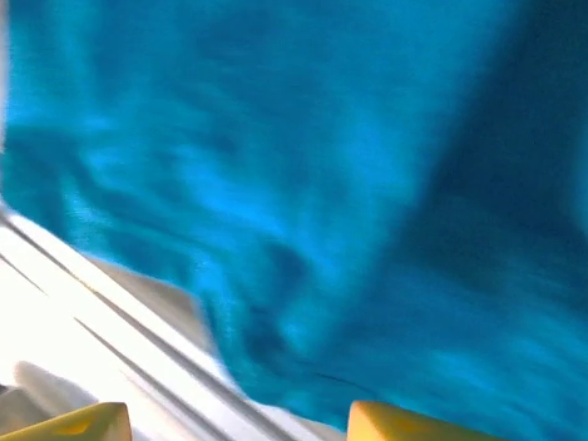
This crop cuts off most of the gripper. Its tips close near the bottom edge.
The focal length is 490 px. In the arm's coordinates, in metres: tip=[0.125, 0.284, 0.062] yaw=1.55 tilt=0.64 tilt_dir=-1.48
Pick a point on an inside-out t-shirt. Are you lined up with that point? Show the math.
Inside-out t-shirt: pixel (330, 164)
Where the gripper would land if lowered vertically: (334, 320)
Offset right in the picture ≈ -0.008 m
Offset up in the picture ≈ 0.037 m
Picture right, in the arm's axes = (cos(yaw), sin(yaw)) = (cos(1.55), sin(1.55)) = (0.021, 1.000)
Picture up, in the arm's axes = (-sin(yaw), cos(yaw)) = (-1.000, 0.021)
Move = offset right * picture right + offset up * picture up = -0.008 * (0.021, 1.000) + 0.037 * (-1.000, 0.021) = (-0.037, -0.007) m
New position = tip + move = (0.125, 0.284) + (-0.037, -0.007) = (0.088, 0.277) m
Length of the move = sqrt((-0.037)^2 + (-0.007)^2) = 0.038 m
Lined up (within 0.02 m)? 0.038 >= 0.02, so no
